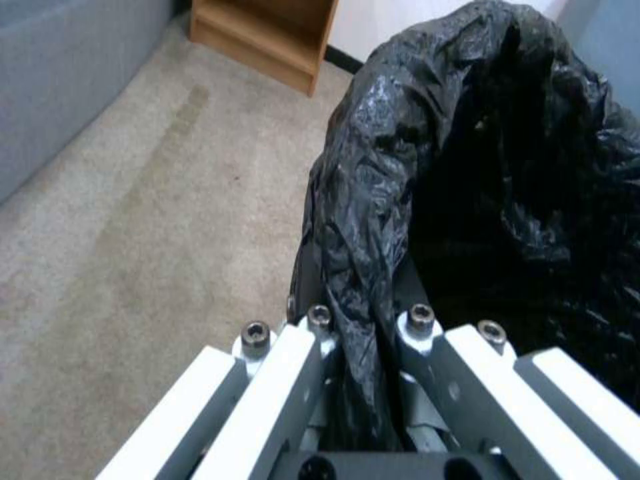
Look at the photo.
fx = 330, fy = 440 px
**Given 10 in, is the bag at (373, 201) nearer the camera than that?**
yep

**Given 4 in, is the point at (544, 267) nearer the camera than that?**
nope

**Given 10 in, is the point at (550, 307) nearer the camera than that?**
yep

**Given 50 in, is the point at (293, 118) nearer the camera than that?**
yep

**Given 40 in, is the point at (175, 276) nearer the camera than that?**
yep

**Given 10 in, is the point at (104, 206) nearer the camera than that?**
nope

